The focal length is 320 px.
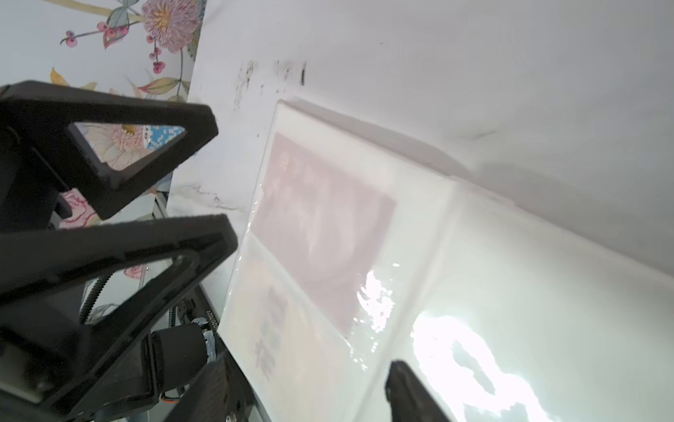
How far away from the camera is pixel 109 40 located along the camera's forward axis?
429 mm

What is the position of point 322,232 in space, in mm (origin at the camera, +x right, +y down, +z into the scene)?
(-12, 14, 239)

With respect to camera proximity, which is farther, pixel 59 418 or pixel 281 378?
pixel 281 378

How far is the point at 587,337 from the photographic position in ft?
0.46

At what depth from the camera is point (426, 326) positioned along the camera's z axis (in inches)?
7.20

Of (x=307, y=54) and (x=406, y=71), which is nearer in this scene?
(x=406, y=71)

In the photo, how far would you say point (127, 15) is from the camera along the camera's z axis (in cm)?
43.0

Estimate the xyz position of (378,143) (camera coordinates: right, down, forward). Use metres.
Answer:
(0.026, -0.042, 0.217)

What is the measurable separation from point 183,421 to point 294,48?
0.926 feet

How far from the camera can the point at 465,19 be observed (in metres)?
0.18

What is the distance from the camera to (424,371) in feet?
0.61

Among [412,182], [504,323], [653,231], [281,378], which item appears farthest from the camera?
[281,378]

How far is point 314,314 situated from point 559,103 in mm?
188

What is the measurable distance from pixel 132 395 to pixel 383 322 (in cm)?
26.3

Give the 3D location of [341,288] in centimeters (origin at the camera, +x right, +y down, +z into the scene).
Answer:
(0.2, 4.9, 22.4)

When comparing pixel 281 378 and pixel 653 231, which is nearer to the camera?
pixel 653 231

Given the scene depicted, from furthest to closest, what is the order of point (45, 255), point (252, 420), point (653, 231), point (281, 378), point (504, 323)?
point (252, 420) > point (281, 378) > point (504, 323) > point (653, 231) > point (45, 255)

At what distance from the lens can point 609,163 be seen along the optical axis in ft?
0.47

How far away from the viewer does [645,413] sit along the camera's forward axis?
5.16 inches

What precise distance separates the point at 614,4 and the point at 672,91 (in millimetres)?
40

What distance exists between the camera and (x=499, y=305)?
16.0 cm

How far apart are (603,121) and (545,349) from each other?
0.09 metres

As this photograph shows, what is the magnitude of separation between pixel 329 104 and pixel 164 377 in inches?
12.04
